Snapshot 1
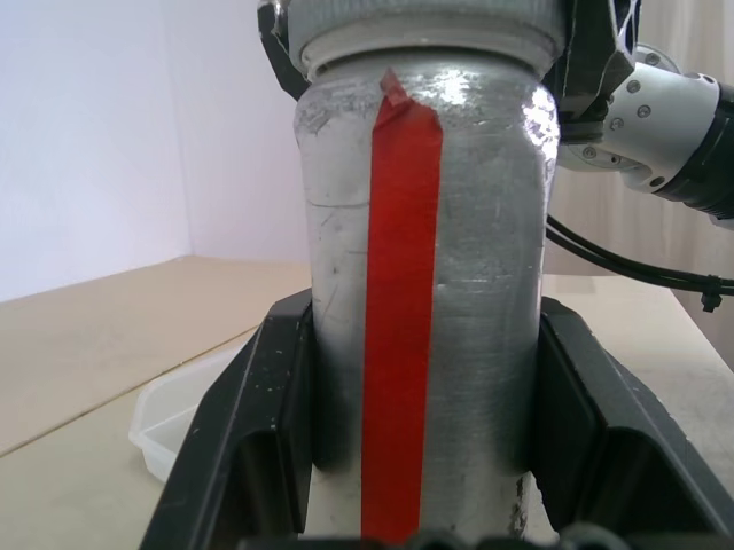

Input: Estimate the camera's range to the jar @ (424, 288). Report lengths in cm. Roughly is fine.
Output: 6
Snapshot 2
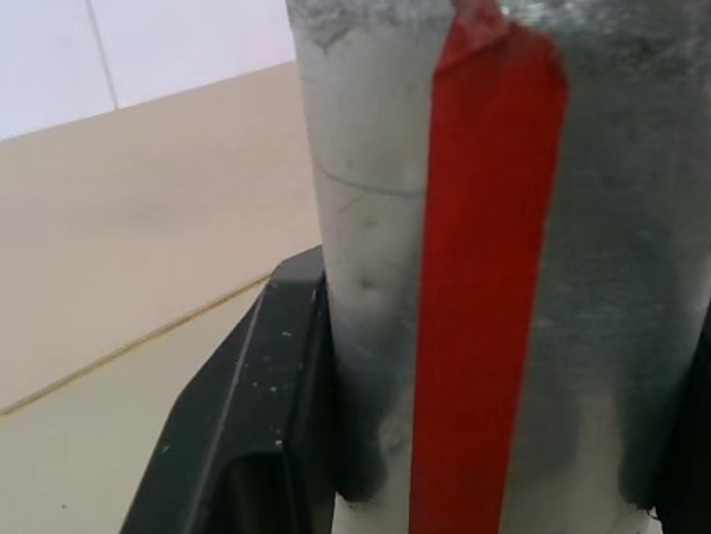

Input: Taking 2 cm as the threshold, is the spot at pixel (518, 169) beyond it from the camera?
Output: Yes
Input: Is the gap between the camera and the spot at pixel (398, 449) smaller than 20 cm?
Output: Yes
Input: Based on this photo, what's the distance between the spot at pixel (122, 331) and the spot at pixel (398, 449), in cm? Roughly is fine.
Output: 24
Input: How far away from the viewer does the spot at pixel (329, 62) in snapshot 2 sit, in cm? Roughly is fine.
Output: 6
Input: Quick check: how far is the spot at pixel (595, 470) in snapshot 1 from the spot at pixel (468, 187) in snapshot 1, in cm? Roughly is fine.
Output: 4
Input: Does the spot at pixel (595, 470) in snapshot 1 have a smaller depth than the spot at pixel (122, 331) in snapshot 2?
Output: Yes
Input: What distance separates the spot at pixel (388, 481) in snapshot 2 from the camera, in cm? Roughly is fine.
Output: 7
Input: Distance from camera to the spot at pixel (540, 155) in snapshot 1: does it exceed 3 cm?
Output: Yes
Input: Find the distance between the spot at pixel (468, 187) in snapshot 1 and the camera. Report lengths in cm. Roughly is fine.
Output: 6
